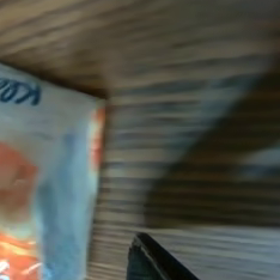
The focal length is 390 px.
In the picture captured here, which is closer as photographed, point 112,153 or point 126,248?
point 112,153

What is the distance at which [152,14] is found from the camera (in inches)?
2.77

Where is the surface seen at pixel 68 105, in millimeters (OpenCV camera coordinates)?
(-15, -7, 81)

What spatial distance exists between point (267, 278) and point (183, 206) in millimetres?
26

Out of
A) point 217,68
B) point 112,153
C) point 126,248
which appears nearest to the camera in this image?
point 217,68

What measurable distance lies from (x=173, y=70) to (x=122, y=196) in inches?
1.60

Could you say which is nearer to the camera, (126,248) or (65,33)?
(65,33)

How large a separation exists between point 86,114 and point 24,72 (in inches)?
0.76

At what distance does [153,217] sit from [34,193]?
1.51 inches

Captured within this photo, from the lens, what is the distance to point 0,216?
0.255ft

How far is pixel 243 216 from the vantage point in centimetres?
9.3

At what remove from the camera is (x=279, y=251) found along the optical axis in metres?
0.096

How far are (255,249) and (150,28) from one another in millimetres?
57

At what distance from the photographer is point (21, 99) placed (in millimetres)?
79

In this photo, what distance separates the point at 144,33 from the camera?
2.88 inches

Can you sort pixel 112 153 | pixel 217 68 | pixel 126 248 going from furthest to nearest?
pixel 126 248
pixel 112 153
pixel 217 68

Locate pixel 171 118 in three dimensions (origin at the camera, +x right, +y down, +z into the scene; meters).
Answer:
(0.006, -0.005, 0.083)

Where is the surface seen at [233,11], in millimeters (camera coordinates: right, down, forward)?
(15, -21, 66)

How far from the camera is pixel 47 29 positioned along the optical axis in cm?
7.9

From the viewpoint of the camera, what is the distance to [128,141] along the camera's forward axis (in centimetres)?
9.1

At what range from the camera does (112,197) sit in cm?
10.5

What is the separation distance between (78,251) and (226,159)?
0.045 metres

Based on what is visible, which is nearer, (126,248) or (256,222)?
(256,222)
